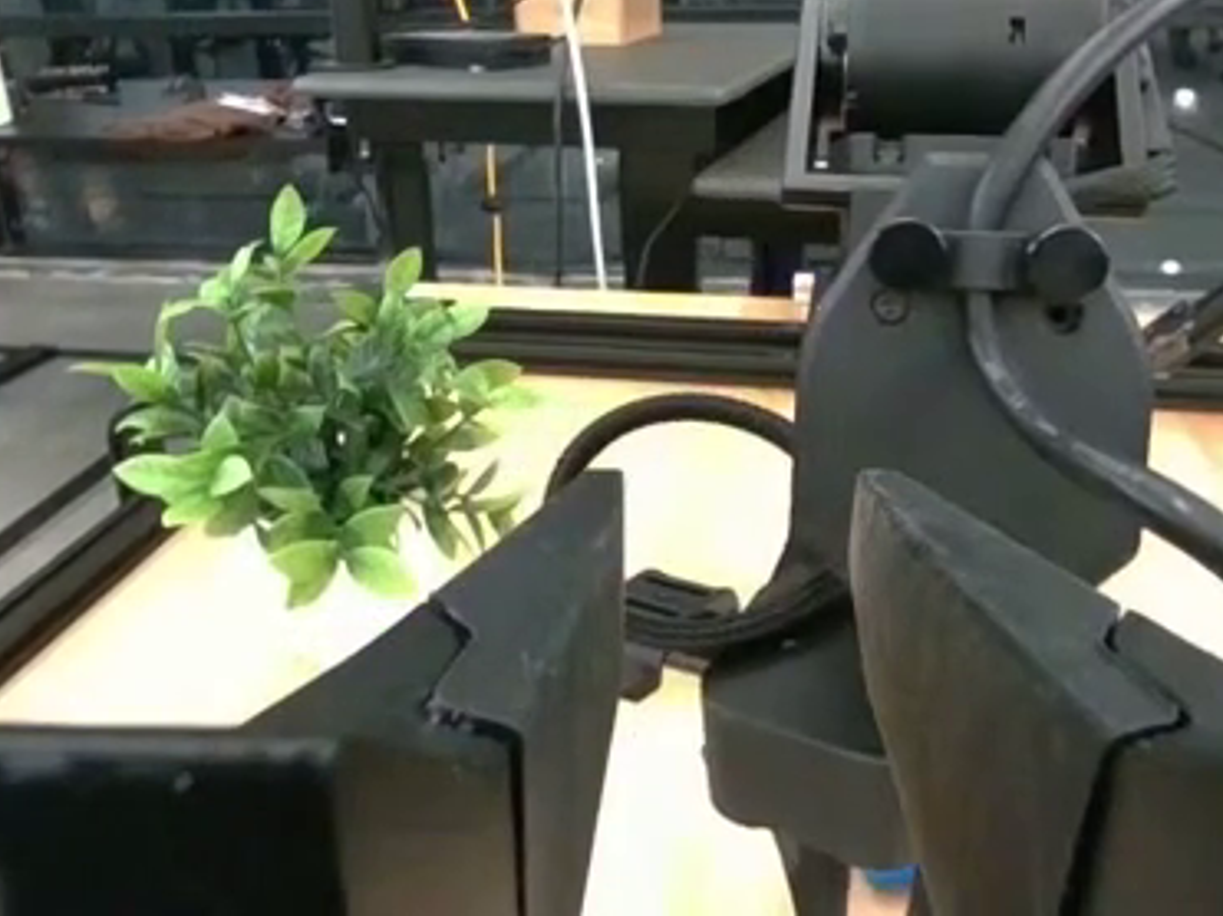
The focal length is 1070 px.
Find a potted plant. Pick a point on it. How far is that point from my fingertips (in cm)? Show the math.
Where the fingertips would meet: pixel (745, 521), depth ~ 11.0 cm
Potted plant: pixel (314, 416), depth ~ 39.3 cm
Ahead = object depth - fingertip depth = 39.3 - 11.0 = 28.3 cm
Right of the fingertips ~ -13.2 cm
Down from the fingertips ~ 1.1 cm
Total distance = sqrt(ahead**2 + right**2 + down**2) = sqrt(28.3**2 + (-13.2)**2 + 1.1**2) = 31.2 cm
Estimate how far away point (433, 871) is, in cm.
4.2
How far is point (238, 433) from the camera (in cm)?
38.5
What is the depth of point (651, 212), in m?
1.031
